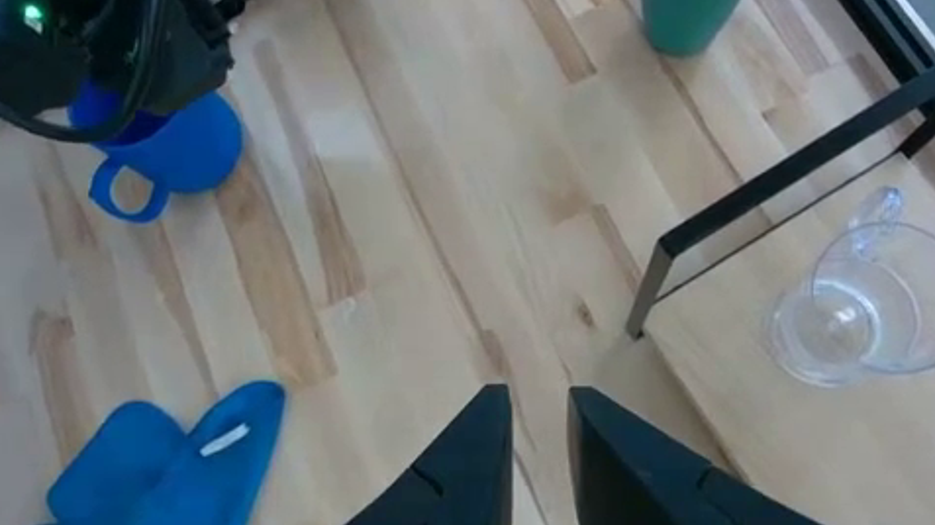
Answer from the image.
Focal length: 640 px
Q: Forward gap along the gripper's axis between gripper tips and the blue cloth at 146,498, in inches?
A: 9.9 inches
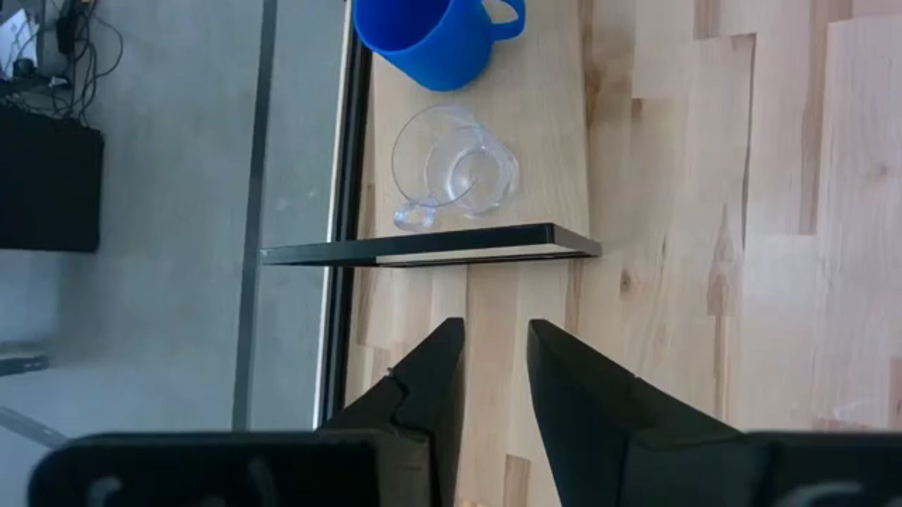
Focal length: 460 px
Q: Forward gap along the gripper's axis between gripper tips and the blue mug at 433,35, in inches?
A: 9.9 inches
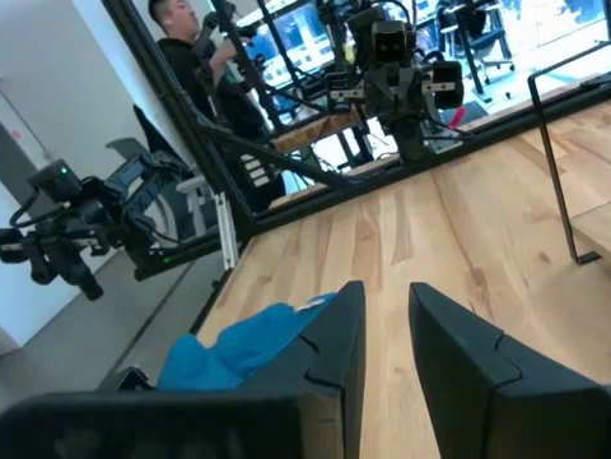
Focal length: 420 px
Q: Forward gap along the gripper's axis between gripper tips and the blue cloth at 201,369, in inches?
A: 10.3 inches
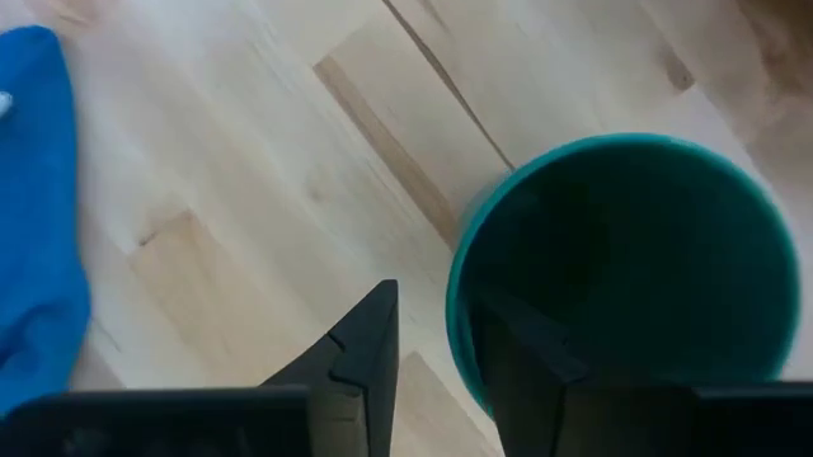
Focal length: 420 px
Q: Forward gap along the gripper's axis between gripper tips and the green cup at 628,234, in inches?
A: 1.9 inches
